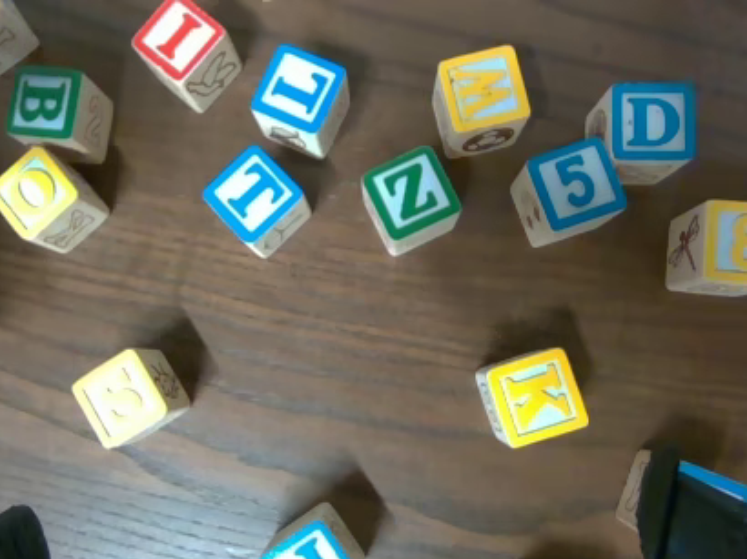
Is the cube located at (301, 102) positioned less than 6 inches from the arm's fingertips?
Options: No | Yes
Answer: No
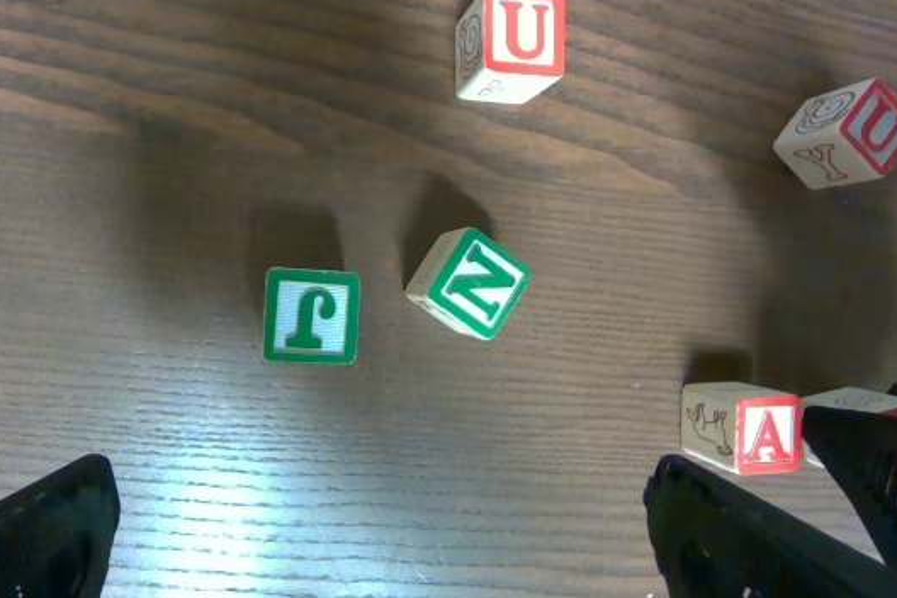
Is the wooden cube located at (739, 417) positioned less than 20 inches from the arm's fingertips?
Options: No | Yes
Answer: Yes
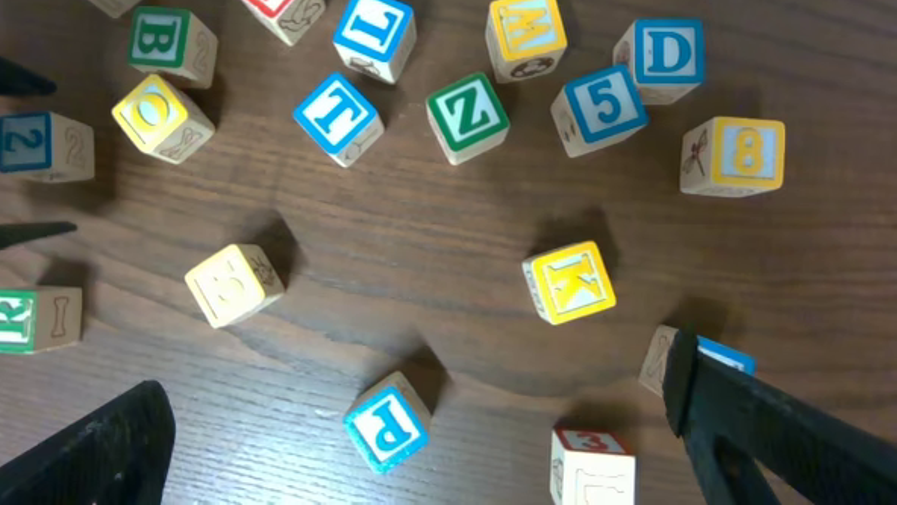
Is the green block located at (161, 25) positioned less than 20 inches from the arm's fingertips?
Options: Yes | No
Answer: Yes
